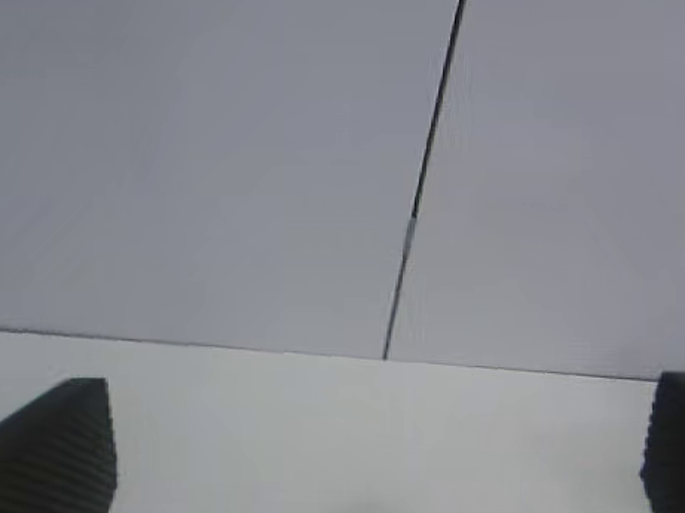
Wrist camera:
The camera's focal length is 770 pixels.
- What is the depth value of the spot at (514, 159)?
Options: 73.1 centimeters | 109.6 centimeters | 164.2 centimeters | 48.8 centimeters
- 48.8 centimeters
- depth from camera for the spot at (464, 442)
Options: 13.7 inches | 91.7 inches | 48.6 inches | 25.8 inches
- 25.8 inches
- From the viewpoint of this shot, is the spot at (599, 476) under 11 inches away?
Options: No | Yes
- No
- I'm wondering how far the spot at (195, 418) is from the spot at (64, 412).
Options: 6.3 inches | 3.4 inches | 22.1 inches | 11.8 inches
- 22.1 inches
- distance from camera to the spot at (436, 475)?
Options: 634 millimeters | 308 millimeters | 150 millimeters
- 634 millimeters
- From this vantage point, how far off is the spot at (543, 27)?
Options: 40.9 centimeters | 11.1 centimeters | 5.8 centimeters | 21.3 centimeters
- 40.9 centimeters
